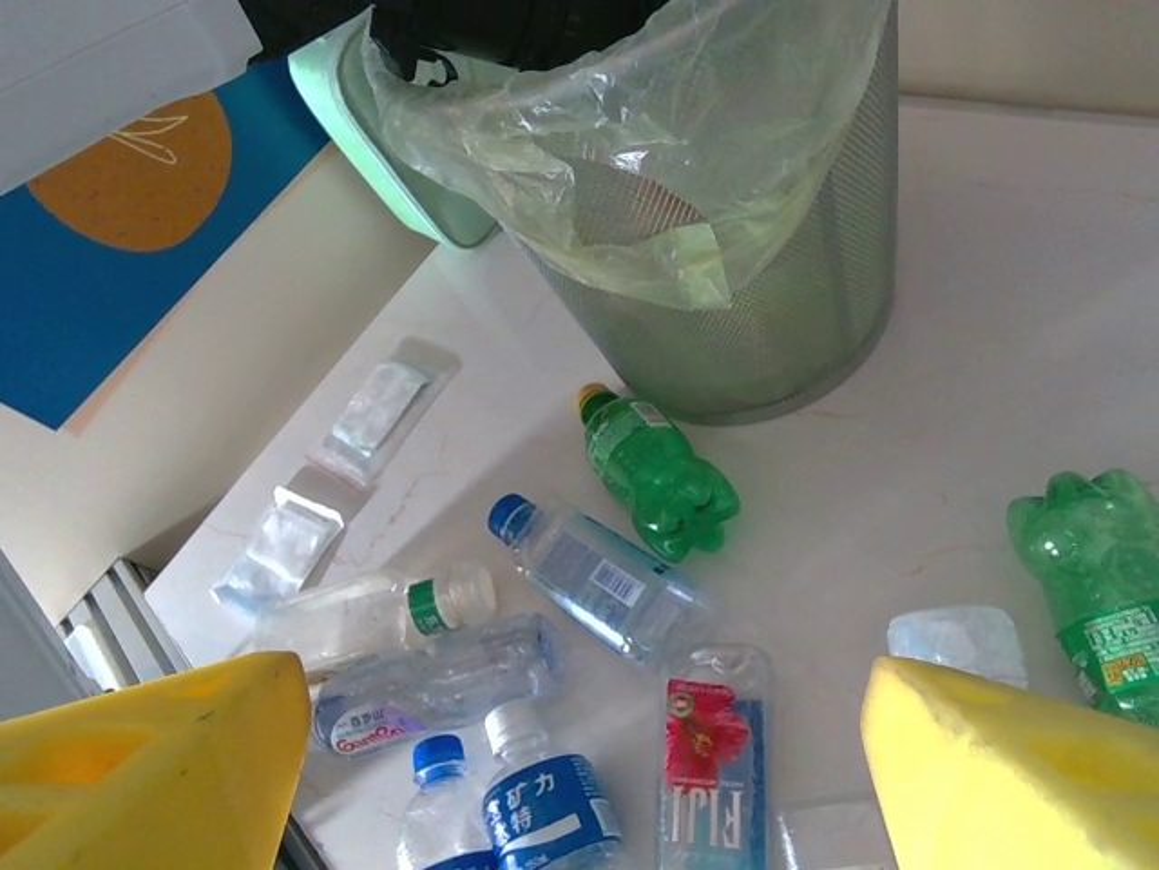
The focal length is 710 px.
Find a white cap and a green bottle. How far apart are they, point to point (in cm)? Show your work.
White cap: at (513, 720), depth ≈ 39.8 cm
Green bottle: at (678, 497), depth ≈ 40.6 cm
Gap in the image plane ≈ 15.6 cm
Depth gap = 40.6 - 39.8 = 0.8 cm
Straight-line distance = √(gap in the image plane² + depth gap²) = √(15.6² + 0.8²) = 15.6 cm
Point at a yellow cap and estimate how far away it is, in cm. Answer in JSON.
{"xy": [589, 390], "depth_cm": 51.8}
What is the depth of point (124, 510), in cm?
67.9
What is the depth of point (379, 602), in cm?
47.1
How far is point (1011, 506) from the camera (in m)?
0.355
